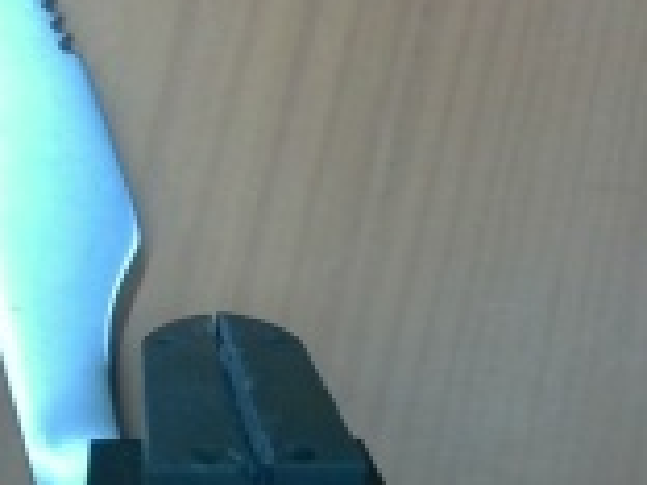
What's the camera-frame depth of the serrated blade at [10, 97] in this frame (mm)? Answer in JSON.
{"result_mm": 119}
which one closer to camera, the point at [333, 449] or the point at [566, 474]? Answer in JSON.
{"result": "point at [333, 449]"}
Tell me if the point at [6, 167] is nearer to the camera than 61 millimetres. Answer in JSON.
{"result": false}
